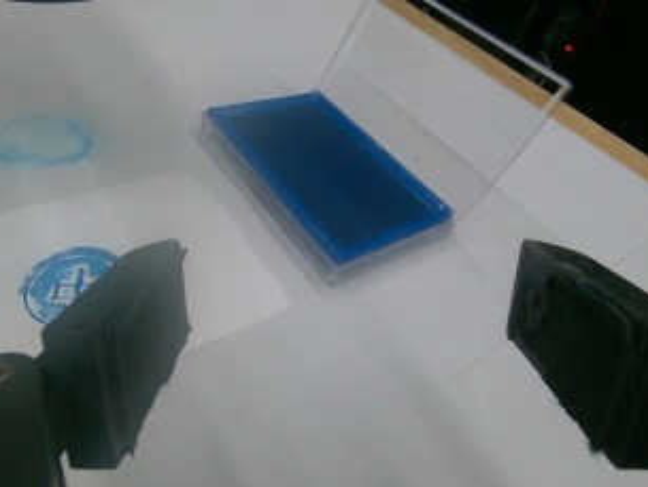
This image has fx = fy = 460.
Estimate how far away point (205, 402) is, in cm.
17.0
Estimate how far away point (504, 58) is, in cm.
24.0
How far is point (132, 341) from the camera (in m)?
0.072
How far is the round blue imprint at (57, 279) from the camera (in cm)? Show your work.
Real size: about 3.8 cm
Opposite edges: (26, 309), (93, 247)
Apparent size = sqrt((93 - 26)^2 + (309 - 247)^2) = 91 px
Distance from the camera = focal length * real size / apparent size = 460 * 3.8 / 91 = 19.2 cm
